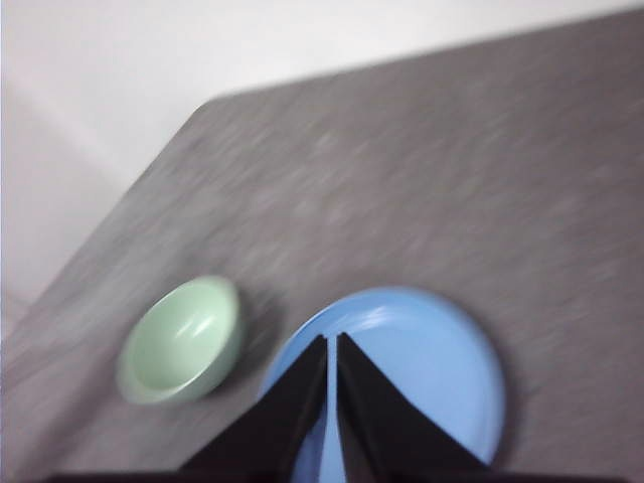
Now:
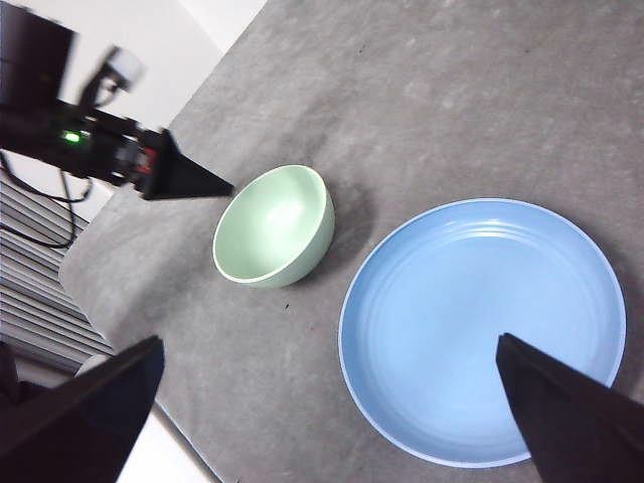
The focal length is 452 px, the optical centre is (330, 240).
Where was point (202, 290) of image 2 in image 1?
[114, 415]
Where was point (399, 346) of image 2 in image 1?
hidden
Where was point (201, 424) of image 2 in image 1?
out of view
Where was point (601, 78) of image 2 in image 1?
[444, 191]
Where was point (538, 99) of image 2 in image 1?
[402, 209]
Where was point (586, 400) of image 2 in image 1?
on the gripper
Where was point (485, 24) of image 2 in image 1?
[355, 156]
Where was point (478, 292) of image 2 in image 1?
hidden
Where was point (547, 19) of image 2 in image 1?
[400, 150]
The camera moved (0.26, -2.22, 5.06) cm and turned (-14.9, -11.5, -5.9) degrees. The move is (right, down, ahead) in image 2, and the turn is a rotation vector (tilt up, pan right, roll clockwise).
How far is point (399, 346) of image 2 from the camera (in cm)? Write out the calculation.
Same point in image 1: hidden, so can't triangulate
Depth: about 35.7 cm
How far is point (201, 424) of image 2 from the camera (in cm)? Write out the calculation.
Same point in image 1: out of view, so can't triangulate
Depth: about 42.5 cm
